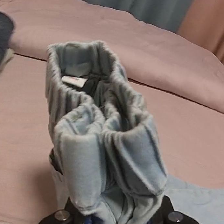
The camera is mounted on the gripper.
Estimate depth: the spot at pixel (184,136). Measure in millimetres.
The camera is 464 millimetres from the spot at pixel (184,136).
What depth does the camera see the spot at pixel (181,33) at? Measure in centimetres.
Somewhere near 130.3 centimetres.
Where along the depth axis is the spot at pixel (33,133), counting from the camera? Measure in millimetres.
The depth is 315 millimetres.
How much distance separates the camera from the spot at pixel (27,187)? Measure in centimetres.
I'd say 23.0 centimetres.
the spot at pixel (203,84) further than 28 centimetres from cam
yep
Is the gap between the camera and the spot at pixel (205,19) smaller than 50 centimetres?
nope
